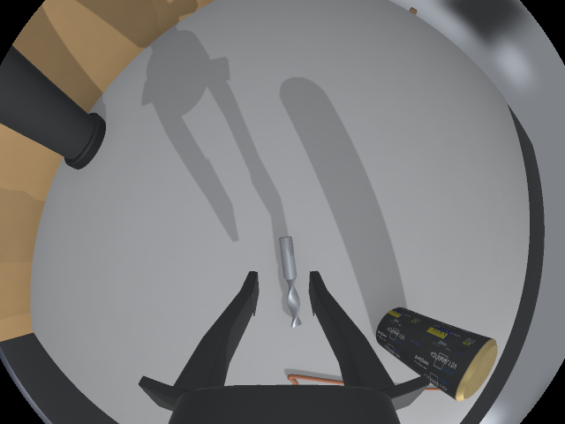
[INFO] nearer item, the surface at <127, 157> vs the can at <438, 350>: The can at <438, 350>
[INFO] closer: the surface at <400, 216> or the surface at <292, 41>: The surface at <400, 216>
[INFO] camera depth of the surface at <259, 356>: 16.7 cm
[INFO] viewer distance to the surface at <495, 227>: 22.7 cm
[INFO] the surface at <112, 170> observed depth: 18.4 cm
